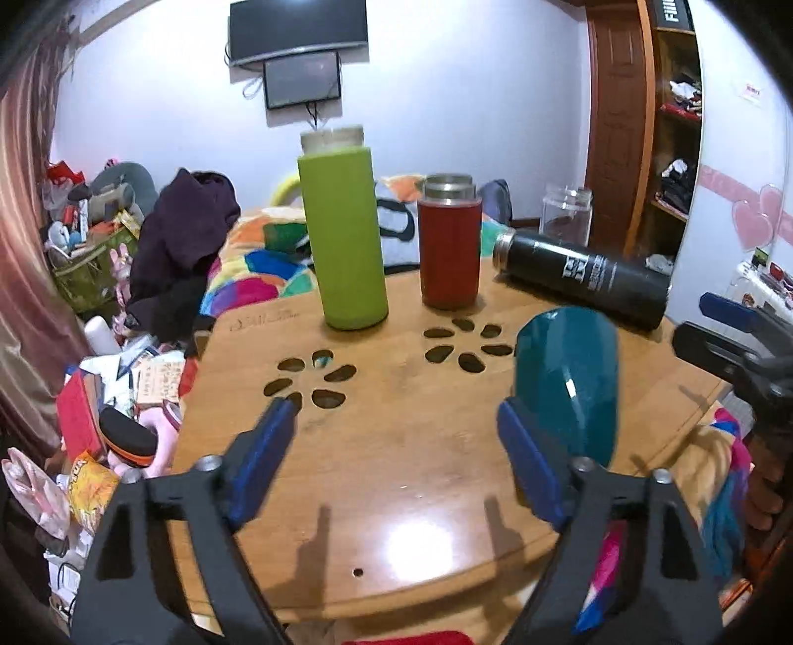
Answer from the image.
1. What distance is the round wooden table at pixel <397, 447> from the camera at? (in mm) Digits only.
179
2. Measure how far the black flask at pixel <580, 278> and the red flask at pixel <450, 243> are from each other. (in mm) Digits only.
142
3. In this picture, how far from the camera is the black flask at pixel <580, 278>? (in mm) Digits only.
269
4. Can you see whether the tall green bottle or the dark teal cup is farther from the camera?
tall green bottle
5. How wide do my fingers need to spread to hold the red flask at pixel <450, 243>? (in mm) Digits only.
58
